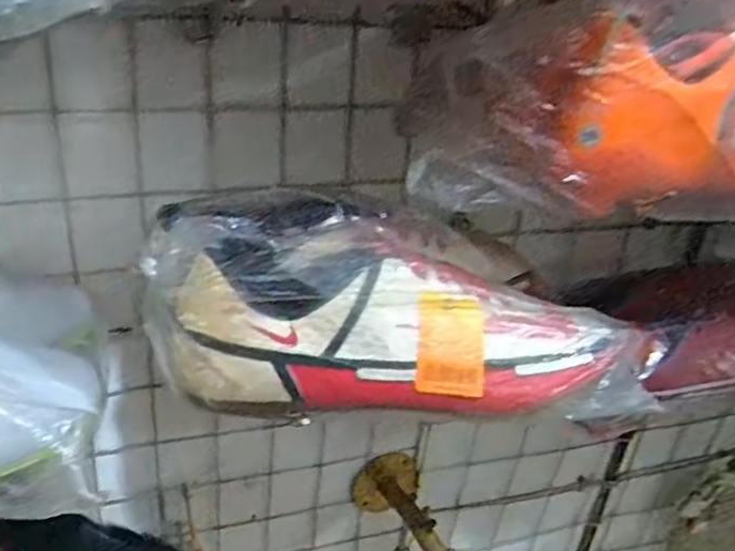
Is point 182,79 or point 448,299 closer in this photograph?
point 448,299

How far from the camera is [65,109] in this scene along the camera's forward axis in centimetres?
43.0

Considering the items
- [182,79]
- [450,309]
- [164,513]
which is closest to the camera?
[450,309]

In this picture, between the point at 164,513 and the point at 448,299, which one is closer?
the point at 448,299

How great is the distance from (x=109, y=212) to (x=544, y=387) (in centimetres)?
29.7

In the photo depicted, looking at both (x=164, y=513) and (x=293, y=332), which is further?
(x=164, y=513)

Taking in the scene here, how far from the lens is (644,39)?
15.34 inches

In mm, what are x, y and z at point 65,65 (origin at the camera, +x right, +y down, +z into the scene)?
(-184, -124, 422)

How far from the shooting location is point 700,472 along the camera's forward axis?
83.1cm

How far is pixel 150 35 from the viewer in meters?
0.434

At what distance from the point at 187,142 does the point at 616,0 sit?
258 mm

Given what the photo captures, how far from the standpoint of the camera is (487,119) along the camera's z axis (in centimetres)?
40.7

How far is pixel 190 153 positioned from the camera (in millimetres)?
471

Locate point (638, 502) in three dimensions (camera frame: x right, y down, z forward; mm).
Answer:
(310, 268, 824)

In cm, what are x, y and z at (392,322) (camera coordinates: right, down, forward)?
(1.1, 2.6, 37.2)

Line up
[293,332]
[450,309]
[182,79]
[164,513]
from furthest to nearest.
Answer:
[164,513] > [182,79] > [450,309] > [293,332]

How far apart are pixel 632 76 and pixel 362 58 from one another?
0.567 feet

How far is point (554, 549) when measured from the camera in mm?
809

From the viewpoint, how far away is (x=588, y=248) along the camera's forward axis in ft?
2.007

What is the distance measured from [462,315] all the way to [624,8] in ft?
0.554

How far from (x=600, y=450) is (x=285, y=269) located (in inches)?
21.12

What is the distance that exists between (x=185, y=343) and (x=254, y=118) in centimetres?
19.0

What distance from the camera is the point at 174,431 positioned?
0.541 m
